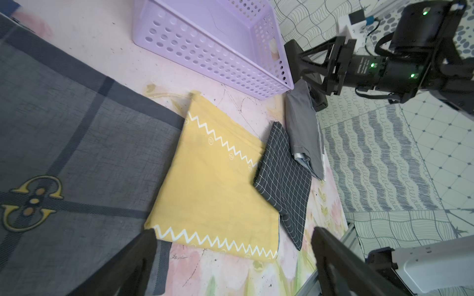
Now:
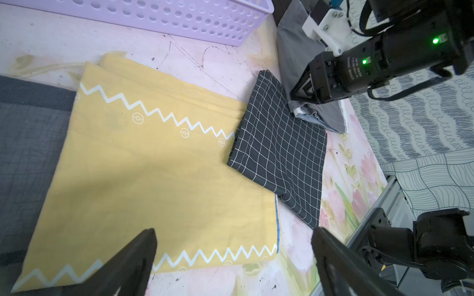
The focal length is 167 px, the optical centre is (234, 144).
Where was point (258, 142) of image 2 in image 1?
[272, 174]
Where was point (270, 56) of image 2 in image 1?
[280, 112]
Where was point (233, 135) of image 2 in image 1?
[256, 164]
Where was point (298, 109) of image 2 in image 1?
[298, 154]
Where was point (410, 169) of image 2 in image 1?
[365, 220]
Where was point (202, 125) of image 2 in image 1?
[241, 153]
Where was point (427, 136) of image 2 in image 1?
[378, 196]
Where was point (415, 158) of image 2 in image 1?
[369, 211]
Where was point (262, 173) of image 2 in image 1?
[273, 196]
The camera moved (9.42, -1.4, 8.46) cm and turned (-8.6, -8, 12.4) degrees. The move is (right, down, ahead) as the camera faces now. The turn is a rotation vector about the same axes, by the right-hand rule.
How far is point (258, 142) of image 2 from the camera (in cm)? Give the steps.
Match in image 1: (272, 174)
Lens distortion: small
Corrected for the turn = (272, 174) rotated by (8.6, 8, -12.4) degrees = (300, 138)
Parallax in x = 300 − 258 = 42 px
Pixels from centre = 300 − 234 = 66 px
Depth = (focal length × move right − pixels from centre × move ahead) ÷ parallax = (167 × 9.42 − 66 × 8.46) ÷ 42 = (1573.14 − 558.36) ÷ 42 = 1014.78 ÷ 42 = 24.2 cm
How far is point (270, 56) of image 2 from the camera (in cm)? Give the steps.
Match in image 1: (280, 112)
Lens distortion: small, but non-square pixels can throw off triangulation
Depth ≈ 37.1 cm
